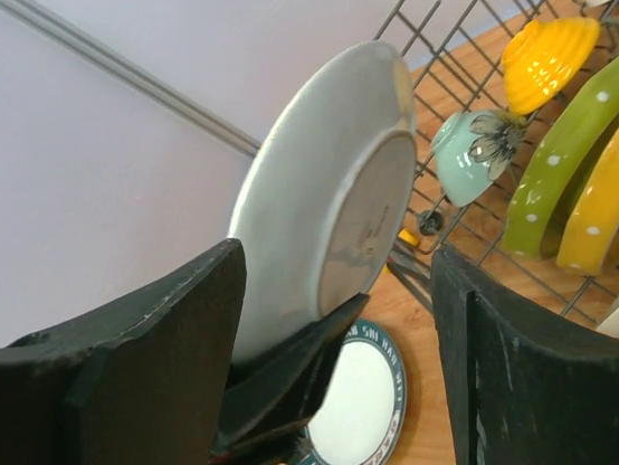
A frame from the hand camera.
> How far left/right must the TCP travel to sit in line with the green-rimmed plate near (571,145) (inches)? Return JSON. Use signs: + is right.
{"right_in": 5.8}
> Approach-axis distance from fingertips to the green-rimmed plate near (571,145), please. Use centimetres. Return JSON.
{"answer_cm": 14.5}
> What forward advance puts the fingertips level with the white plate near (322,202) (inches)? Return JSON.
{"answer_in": 2.5}
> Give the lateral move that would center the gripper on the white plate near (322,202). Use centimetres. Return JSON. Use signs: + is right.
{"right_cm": -1.0}
